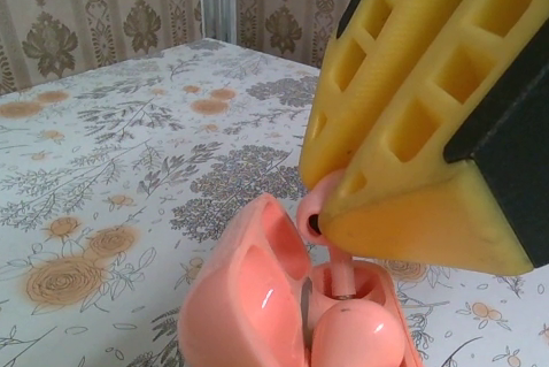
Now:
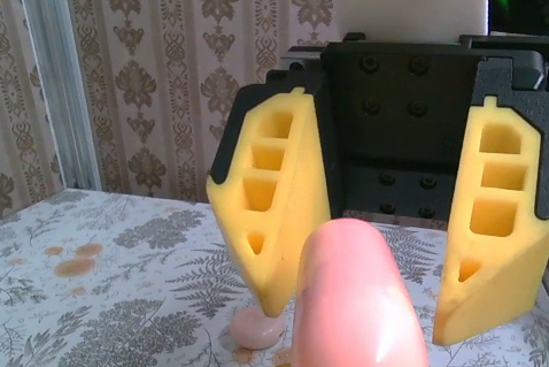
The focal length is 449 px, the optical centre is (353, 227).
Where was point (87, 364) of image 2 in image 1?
[216, 192]
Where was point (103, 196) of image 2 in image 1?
[239, 49]
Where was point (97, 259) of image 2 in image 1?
[229, 103]
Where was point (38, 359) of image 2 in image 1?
[173, 178]
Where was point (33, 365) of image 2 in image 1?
[169, 182]
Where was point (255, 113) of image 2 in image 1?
moved
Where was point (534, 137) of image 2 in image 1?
moved
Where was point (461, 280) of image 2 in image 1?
moved
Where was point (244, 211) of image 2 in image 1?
moved
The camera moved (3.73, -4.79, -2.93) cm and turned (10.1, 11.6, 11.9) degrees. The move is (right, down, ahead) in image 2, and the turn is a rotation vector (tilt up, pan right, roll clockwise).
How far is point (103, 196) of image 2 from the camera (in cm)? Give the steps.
In image 1: (239, 49)
Lens distortion: small
Corrected for the turn = (239, 49) rotated by (-10.1, -11.6, -11.9) degrees = (116, 162)
Shift in y = 162 - 196 = -34 px
Pixels from centre = 162 - 227 = -65 px
Depth = (focal length * move down - pixels from centre * move ahead) / shift = (449 * (-4.79) - (-65) * (-2.93)) / (-34) = (-2150.71 - 190.45) / (-34) = -2341.16 / (-34) = 68.9 cm
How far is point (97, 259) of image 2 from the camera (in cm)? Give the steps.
In image 1: (229, 103)
Lens distortion: small
Corrected for the turn = (229, 103) rotated by (-10.1, -11.6, -11.9) degrees = (113, 217)
Shift in y = 217 - 259 = -42 px
Pixels from centre = 217 - 227 = -10 px
Depth = (focal length * move down - pixels from centre * move ahead) / shift = (449 * (-4.79) - (-10) * (-2.93)) / (-42) = (-2150.71 - 29.3) / (-42) = -2180.01 / (-42) = 51.9 cm
